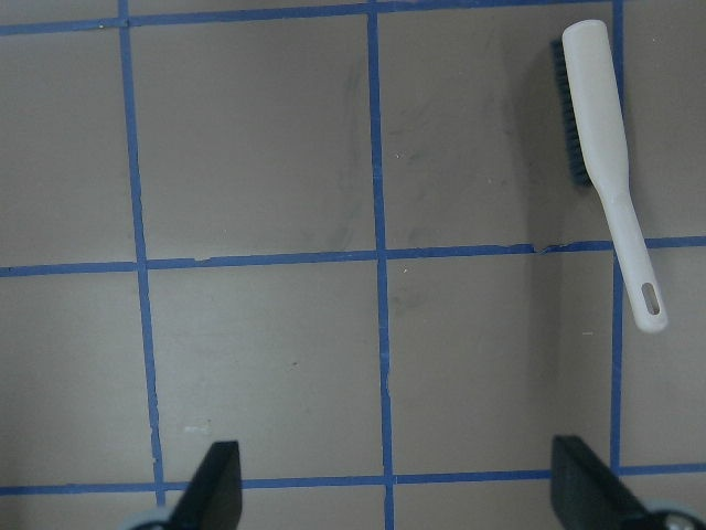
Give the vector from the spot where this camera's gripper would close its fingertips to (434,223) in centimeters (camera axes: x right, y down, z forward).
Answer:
(6.4, -9.8, 35.5)

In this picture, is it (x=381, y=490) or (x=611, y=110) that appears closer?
(x=611, y=110)

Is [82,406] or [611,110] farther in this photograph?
[82,406]

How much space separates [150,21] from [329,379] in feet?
1.309

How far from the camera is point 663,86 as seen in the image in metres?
0.497

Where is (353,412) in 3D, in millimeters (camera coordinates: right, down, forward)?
(-6, 158, 536)

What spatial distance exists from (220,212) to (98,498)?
339 mm

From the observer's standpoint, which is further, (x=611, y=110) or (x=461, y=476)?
(x=461, y=476)

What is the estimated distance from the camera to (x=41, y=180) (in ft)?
1.689

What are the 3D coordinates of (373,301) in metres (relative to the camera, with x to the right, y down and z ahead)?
(0.014, 0.042, 0.524)

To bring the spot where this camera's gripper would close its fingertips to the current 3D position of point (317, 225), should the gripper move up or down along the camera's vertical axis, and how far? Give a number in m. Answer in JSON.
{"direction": "up", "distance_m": 0.096}

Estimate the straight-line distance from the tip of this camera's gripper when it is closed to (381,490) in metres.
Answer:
0.427

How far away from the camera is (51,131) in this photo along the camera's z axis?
0.510 meters

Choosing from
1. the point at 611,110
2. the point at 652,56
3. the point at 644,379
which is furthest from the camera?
the point at 644,379

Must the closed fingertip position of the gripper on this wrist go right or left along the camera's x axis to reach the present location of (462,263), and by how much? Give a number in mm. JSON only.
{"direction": "right", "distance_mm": 94}

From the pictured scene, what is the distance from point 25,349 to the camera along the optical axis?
533mm

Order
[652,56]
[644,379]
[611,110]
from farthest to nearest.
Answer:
[644,379], [652,56], [611,110]

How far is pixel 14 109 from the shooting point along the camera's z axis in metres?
0.508

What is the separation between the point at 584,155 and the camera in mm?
467

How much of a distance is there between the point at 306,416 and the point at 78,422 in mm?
242

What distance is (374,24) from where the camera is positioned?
495 mm

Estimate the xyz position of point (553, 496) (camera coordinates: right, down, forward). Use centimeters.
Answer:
(5.5, 6.7, 14.6)

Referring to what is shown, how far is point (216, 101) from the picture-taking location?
0.505 meters

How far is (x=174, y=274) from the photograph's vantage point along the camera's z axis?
1.715 ft

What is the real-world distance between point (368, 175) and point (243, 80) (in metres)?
0.155

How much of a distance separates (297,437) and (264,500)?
0.080 m

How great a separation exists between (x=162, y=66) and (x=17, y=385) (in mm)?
367
